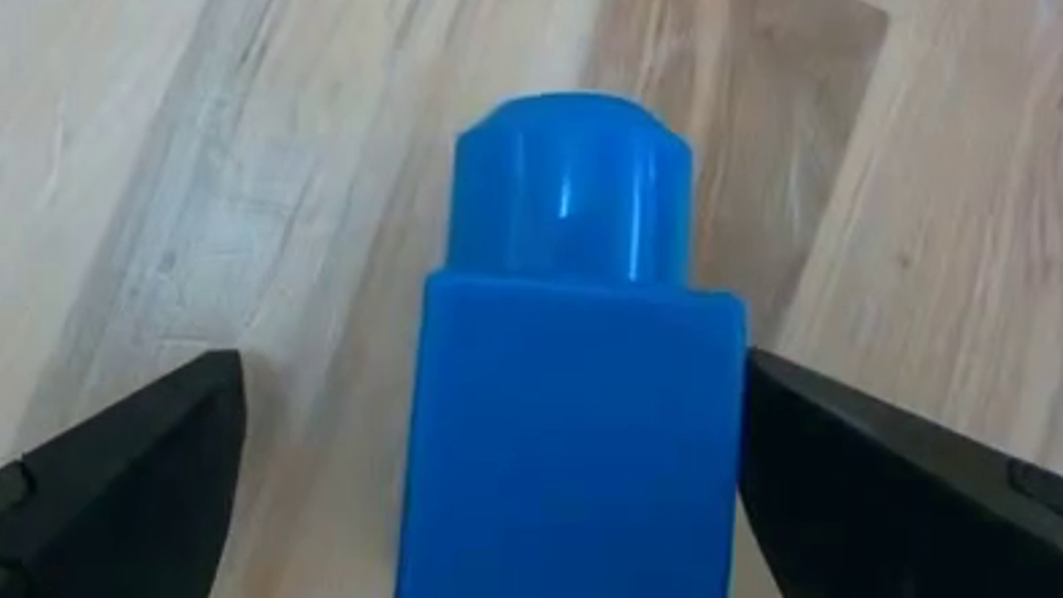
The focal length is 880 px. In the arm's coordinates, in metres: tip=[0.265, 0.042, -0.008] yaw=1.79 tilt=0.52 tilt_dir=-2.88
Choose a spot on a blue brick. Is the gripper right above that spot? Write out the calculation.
Blue brick: pixel (569, 474)
Spot straight below the gripper: (498, 390)
Error right in the image: about 0.005 m
Error up in the image: about -0.007 m
Image right, in the arm's axes = (cos(yaw), sin(yaw)) = (cos(1.79), sin(1.79)) = (-0.217, 0.976)
Image up, in the arm's axes = (-sin(yaw), cos(yaw)) = (-0.976, -0.217)
Move = error right * image right + error up * image up = 0.005 * (-0.217, 0.976) + (-0.007) * (-0.976, -0.217) = (0.006, 0.006) m
Target = tip + move = (0.265, 0.042) + (0.006, 0.006) = (0.271, 0.048) m
Distance to move = sqrt(0.006^2 + 0.006^2) = 0.008 m
Lined up (within 0.02 m)? 0.008 < 0.02, so yes
